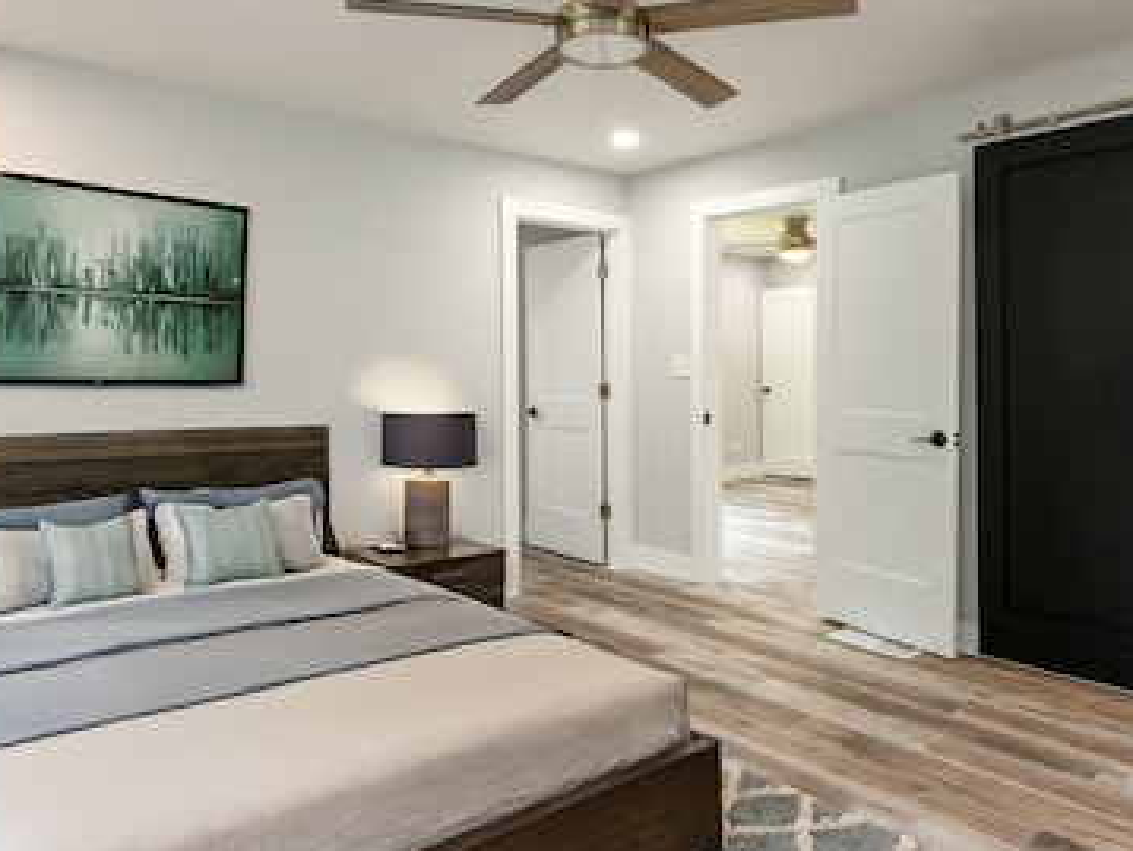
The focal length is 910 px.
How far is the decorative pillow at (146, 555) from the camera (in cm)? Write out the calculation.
Edge pixels: (133, 510), (155, 590)
Real size ≈ 30.4 cm
Size in pixels = √((155 − 133)² + (590 − 510)²) = 83 px
Depth = focal length × real size / size in pixels = 910 × 30.4 / 83 = 333.3 cm
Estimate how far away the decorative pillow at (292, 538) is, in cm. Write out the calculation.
Edge pixels: (287, 495), (304, 571)
Real size ≈ 30.8 cm
Size in pixels = √((304 − 287)² + (571 − 495)²) = 78 px
Depth = focal length × real size / size in pixels = 910 × 30.8 / 78 = 359.3 cm
